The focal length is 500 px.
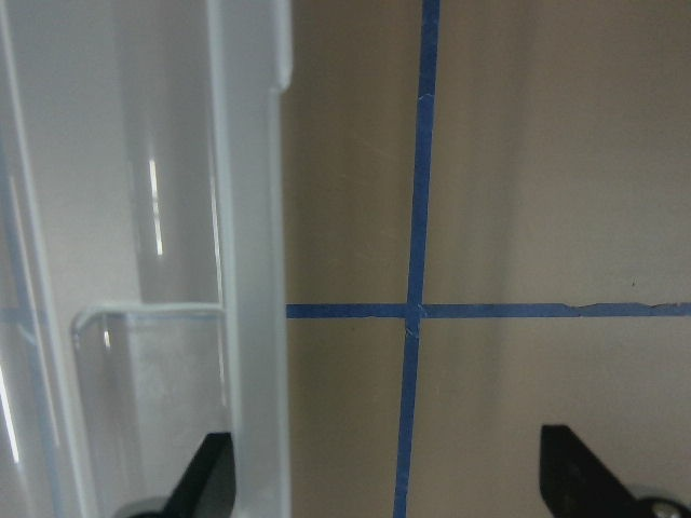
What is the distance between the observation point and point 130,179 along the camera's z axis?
0.30 metres

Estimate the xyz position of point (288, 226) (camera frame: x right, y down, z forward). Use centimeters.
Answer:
(-3.7, -2.1, 31.3)

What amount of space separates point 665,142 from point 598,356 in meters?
0.15

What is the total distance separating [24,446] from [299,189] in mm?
260

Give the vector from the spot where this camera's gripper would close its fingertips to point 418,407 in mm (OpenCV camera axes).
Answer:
(38, 47, 195)

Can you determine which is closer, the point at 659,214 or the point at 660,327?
the point at 659,214

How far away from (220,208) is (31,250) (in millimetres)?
118

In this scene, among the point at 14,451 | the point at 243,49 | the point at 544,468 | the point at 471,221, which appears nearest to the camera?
the point at 544,468

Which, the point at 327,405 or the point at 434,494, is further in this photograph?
the point at 434,494

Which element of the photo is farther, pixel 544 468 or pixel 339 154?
pixel 339 154

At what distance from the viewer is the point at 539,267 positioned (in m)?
0.33

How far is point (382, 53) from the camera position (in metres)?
0.29

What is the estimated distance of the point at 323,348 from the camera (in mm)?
338

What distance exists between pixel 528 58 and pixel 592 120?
0.183ft

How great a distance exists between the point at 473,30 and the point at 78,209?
25.5cm

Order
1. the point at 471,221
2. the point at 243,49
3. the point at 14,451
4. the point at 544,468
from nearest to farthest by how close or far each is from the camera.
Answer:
the point at 544,468 < the point at 243,49 < the point at 471,221 < the point at 14,451

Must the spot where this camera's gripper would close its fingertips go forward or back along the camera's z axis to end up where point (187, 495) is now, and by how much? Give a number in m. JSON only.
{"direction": "back", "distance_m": 0.048}

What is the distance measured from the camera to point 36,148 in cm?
29.0

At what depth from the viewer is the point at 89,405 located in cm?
33.7

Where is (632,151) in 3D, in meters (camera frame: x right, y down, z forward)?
(0.178, -0.067, 0.314)

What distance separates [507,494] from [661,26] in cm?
33.5

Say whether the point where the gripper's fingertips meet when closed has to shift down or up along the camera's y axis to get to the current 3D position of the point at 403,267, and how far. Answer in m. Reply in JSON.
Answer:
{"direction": "up", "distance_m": 0.052}

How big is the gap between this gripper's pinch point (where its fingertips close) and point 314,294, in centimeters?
17.3

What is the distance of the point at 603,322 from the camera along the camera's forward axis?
34.6 centimetres

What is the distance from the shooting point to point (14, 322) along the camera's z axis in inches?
12.50

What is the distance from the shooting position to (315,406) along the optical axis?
35.0cm

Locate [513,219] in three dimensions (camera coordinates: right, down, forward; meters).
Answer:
(0.106, -0.025, 0.321)
